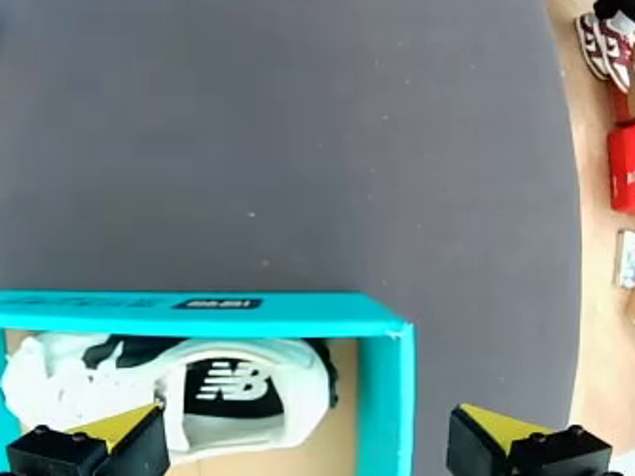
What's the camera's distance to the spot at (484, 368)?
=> Around 34.0 cm.
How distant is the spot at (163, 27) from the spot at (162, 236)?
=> Around 20.8 cm.
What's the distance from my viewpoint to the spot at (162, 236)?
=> Around 32.9 cm.
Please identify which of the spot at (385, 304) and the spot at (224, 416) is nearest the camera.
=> The spot at (224, 416).
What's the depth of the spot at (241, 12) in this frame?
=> Around 34.1 cm.
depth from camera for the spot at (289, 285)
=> Around 33.3 cm.
